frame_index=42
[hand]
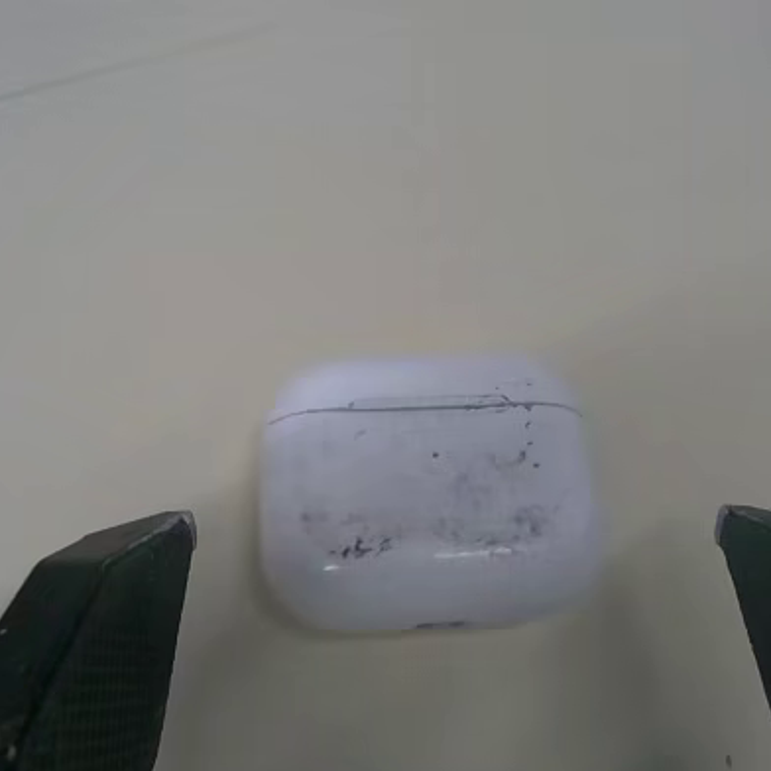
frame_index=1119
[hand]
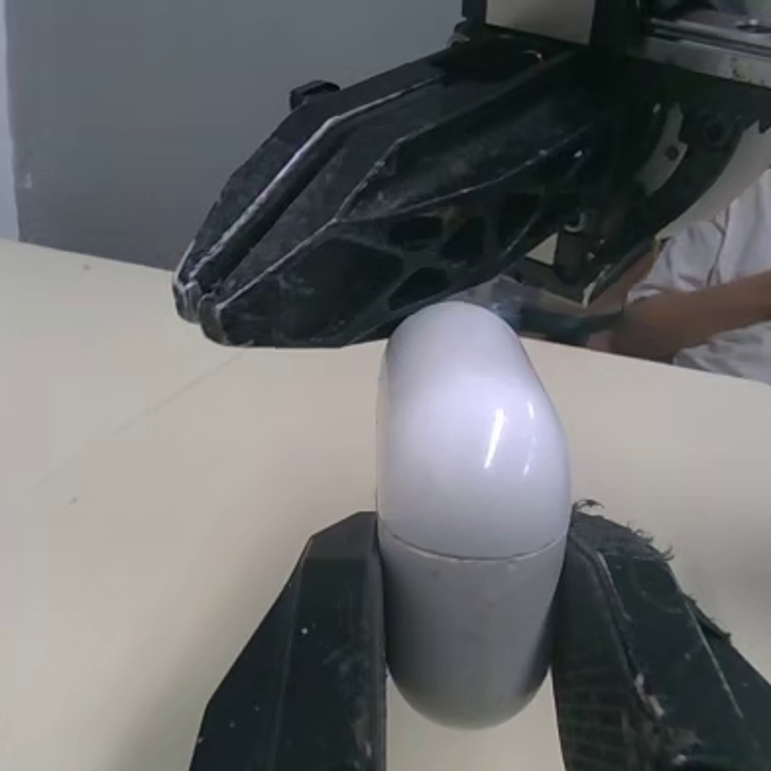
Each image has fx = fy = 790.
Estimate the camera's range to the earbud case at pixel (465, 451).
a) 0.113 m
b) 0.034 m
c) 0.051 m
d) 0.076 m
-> d
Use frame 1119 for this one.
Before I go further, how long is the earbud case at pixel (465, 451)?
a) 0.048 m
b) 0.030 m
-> a
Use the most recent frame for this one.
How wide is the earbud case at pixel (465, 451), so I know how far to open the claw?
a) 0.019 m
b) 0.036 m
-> a
